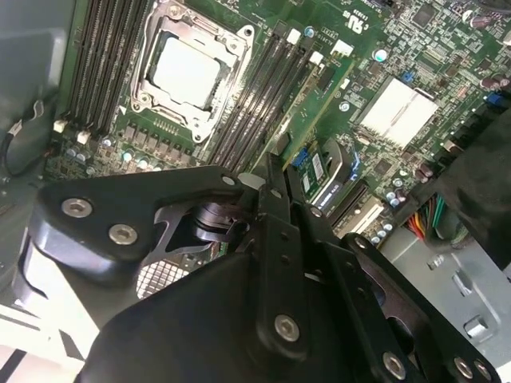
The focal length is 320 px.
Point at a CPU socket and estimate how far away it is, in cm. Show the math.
Position in the image: (192, 63)
Endpoints: (172, 120), (205, 17)
Size in pixels = √((205 − 172)² + (120 − 17)²) = 108 px
True size ≈ 8.2 cm
Depth = focal length × true size / size in pixels = 320 × 8.2 / 108 = 24.3 cm
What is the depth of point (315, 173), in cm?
22.7
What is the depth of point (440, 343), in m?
0.086
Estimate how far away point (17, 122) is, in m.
0.233
